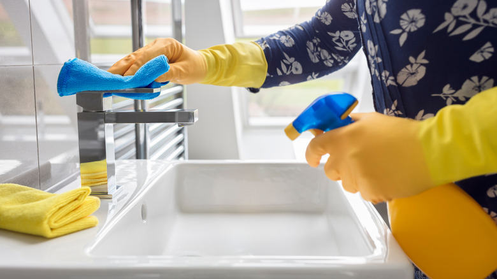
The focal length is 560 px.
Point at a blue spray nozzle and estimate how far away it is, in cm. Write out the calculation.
Pixel: (324, 114)
Edges: (285, 132), (356, 99)
Span in pixels = sqrt((356 - 285)**2 + (132 - 99)**2) = 78 px
True span ~ 8.9 cm
Depth = focal length * true span / span in pixels = 560 * 8.9 / 78 = 63.9 cm
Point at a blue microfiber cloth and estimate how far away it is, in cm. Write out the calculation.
Pixel: (110, 81)
Edges: (58, 80), (167, 81)
Span in pixels = sqrt((167 - 58)**2 + (81 - 80)**2) = 109 px
True span ~ 14.2 cm
Depth = focal length * true span / span in pixels = 560 * 14.2 / 109 = 73.0 cm
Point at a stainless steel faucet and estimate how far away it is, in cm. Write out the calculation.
Pixel: (104, 130)
Edges: (79, 149), (197, 109)
Span in pixels = sqrt((197 - 79)**2 + (149 - 109)**2) = 125 px
True span ~ 16.8 cm
Depth = focal length * true span / span in pixels = 560 * 16.8 / 125 = 75.3 cm
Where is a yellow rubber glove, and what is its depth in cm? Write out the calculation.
Pixel: (201, 64)
Edges: (117, 61), (266, 66)
Span in pixels = sqrt((266 - 117)**2 + (66 - 61)**2) = 149 px
True span ~ 23.6 cm
Depth = focal length * true span / span in pixels = 560 * 23.6 / 149 = 88.7 cm
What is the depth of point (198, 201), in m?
0.97
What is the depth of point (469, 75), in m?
0.65
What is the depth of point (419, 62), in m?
0.68
